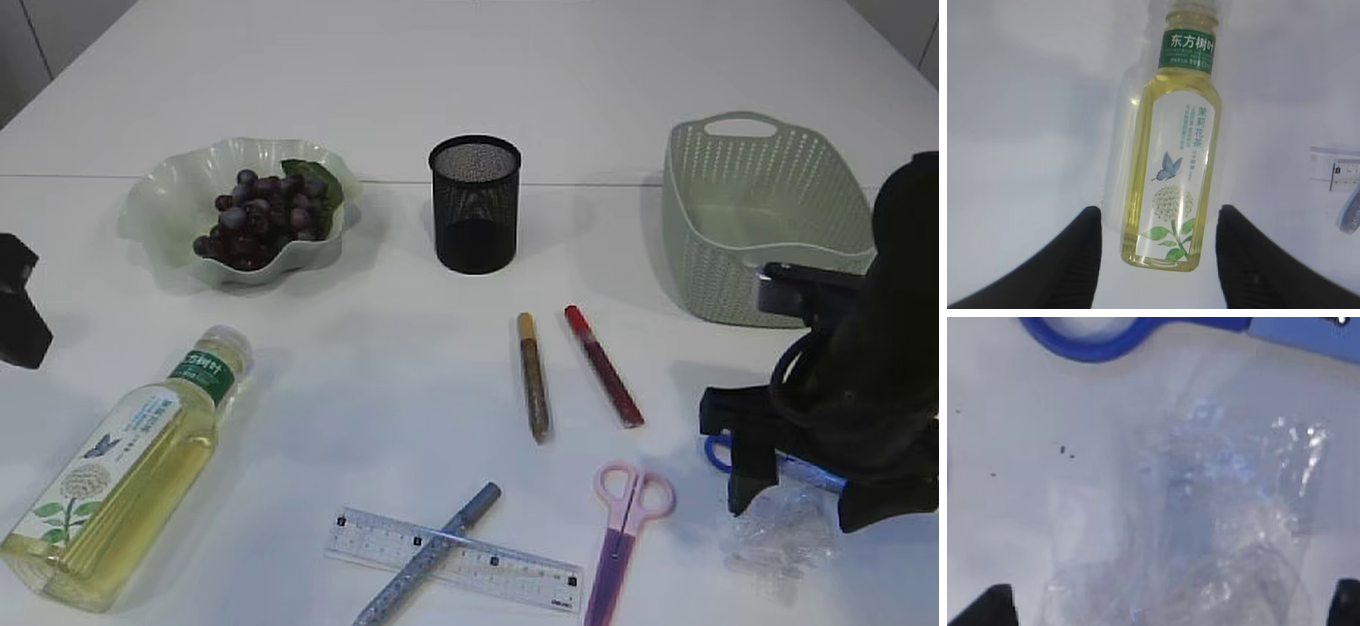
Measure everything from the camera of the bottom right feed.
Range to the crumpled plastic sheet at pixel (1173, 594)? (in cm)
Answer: 16 centimeters
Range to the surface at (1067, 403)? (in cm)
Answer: 15 centimeters
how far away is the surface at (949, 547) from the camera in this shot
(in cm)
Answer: 16 centimeters
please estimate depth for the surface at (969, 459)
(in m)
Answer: 0.15 meters
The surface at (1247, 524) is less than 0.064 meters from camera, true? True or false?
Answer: false
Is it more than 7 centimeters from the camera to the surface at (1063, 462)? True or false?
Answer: true
